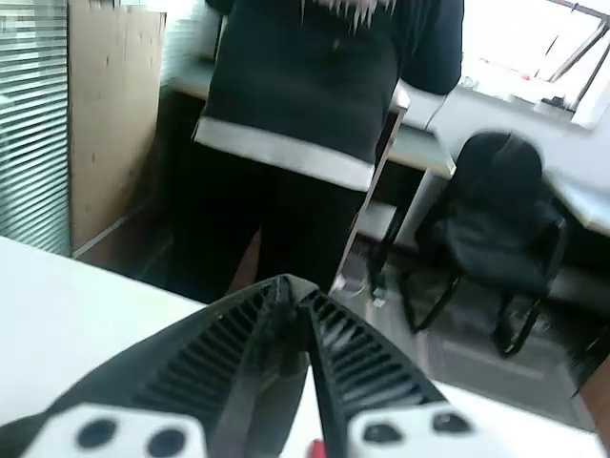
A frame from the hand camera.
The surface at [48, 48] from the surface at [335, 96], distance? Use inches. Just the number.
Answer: 29.9
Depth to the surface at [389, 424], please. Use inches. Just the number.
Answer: 3.0
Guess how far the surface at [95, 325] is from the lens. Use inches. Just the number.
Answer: 21.6
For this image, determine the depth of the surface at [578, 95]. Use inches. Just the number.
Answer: 84.3
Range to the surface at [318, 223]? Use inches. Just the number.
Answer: 41.4
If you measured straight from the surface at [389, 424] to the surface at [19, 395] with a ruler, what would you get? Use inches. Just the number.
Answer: 19.9
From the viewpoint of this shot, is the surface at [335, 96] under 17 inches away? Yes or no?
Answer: no
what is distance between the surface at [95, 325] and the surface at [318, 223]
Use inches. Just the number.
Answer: 23.5
